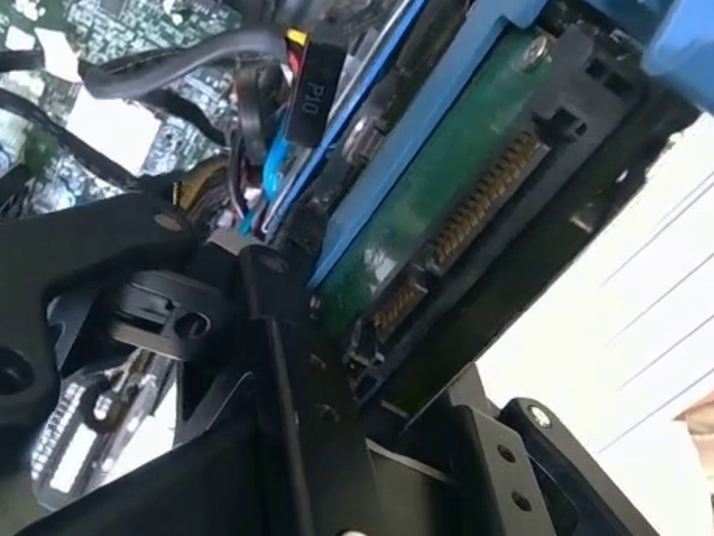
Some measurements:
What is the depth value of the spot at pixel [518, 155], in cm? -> around 9.4 cm
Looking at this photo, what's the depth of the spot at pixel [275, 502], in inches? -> around 2.7 in
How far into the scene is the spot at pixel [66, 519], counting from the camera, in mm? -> around 60 mm
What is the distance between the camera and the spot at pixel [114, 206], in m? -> around 0.104 m
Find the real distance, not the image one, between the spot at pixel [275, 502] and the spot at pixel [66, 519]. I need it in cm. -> around 2.2 cm
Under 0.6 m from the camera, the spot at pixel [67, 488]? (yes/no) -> yes
